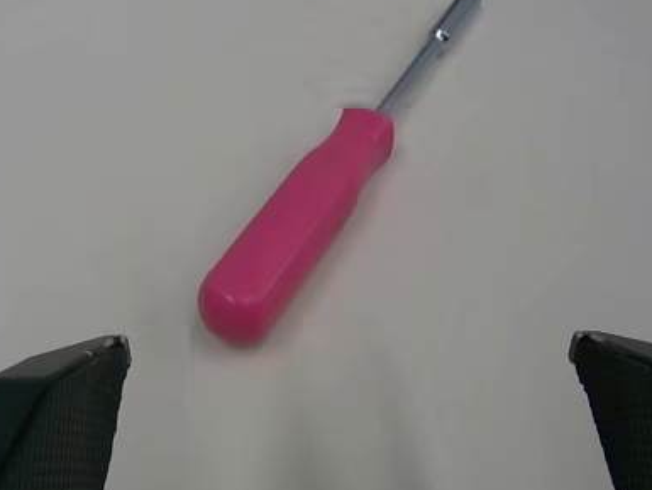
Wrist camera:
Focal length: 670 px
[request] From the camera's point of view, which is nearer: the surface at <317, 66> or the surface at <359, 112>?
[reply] surface at <359, 112>
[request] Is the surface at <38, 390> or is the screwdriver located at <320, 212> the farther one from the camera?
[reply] screwdriver located at <320, 212>
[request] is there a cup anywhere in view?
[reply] No, there's no cup.
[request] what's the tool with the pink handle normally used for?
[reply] Turning screws.
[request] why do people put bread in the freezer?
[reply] Freezing it keeps it from going stale or moldy for much longer.
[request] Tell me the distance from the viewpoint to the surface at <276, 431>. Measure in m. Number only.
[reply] 0.163
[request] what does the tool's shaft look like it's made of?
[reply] It looks like shiny metal.
